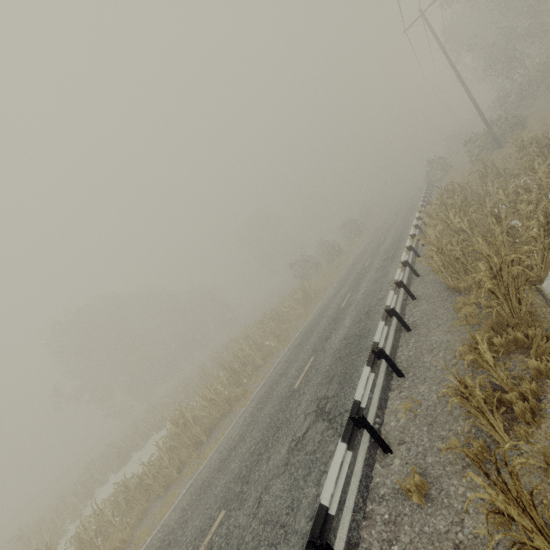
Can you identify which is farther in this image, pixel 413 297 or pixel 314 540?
pixel 413 297

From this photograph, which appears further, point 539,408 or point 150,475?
point 150,475

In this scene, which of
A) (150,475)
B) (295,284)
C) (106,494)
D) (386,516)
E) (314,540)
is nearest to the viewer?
(314,540)

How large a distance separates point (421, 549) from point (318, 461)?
2582 millimetres

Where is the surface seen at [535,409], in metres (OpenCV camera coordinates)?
(3.71, 1.91, 3.91)

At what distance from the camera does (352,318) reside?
38.9 feet

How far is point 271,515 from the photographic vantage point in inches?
214

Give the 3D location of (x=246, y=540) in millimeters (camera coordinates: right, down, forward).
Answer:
(-555, 5131, 5305)

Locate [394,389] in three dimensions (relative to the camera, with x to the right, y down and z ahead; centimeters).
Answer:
(280, 268, 643)

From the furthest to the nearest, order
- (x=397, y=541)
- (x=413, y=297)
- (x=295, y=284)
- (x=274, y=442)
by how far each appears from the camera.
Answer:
(x=295, y=284) > (x=413, y=297) > (x=274, y=442) > (x=397, y=541)

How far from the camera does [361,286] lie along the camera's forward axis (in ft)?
50.2

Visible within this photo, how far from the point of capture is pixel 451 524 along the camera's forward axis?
3.52m

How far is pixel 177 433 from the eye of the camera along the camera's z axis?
12.6 m

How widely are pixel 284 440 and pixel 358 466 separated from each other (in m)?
2.75

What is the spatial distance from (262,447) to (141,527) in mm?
6088

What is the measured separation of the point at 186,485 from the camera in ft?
32.5

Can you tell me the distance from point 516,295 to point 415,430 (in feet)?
10.4

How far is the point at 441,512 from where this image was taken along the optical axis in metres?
3.71

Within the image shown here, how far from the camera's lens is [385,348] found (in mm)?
8047

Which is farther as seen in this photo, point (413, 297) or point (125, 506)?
point (125, 506)
